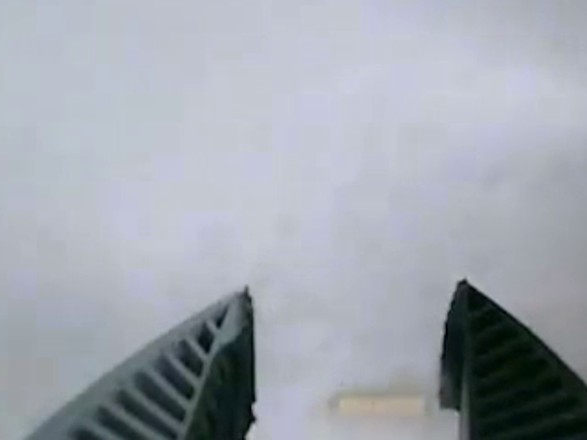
The surface at [567, 413] has a depth from the camera of 11 cm.
The surface at [576, 352] sits 21 cm from the camera.
The camera sees the surface at [518, 110] at a depth of 25 cm.
The estimated distance from the surface at [351, 384] to the surface at [518, 110] is 10 cm.
Of the surface at [228, 332] and the surface at [351, 384], the more distant from the viewpoint is the surface at [351, 384].
The surface at [575, 193] is at a depth of 23 cm.
The distance from the surface at [61, 211] to the surface at [575, 193] is 15 cm.
